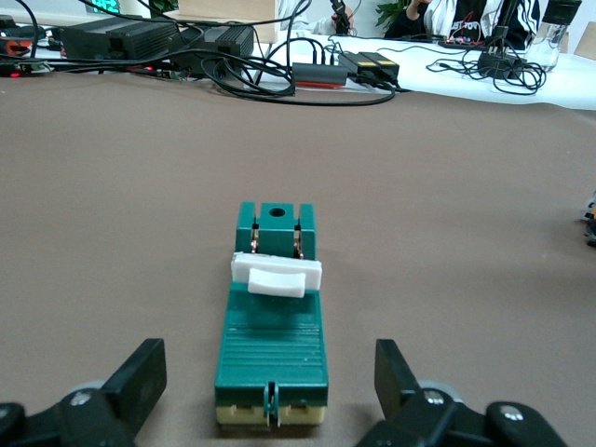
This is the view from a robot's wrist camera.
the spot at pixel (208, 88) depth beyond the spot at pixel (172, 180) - 227 mm.
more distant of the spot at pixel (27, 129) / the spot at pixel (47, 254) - The spot at pixel (27, 129).
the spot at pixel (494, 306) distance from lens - 211 mm.
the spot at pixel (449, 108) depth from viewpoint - 534 mm.
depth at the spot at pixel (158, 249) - 235 mm.
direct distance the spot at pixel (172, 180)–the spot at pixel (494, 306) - 260 mm.
